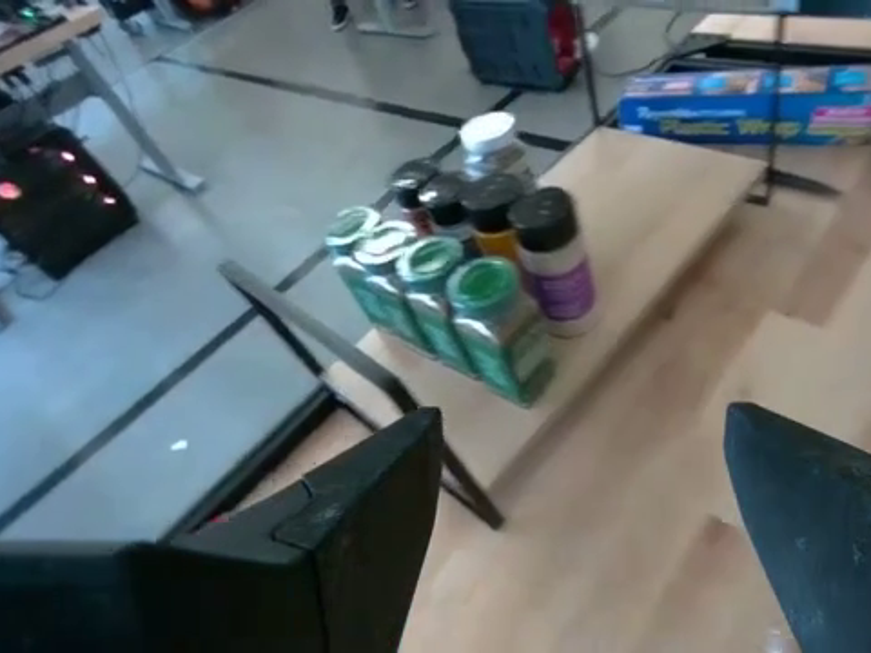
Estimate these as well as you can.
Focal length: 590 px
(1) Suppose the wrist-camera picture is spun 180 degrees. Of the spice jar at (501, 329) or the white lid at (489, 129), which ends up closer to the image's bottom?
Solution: the white lid
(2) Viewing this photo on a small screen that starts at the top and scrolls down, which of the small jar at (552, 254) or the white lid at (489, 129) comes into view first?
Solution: the white lid
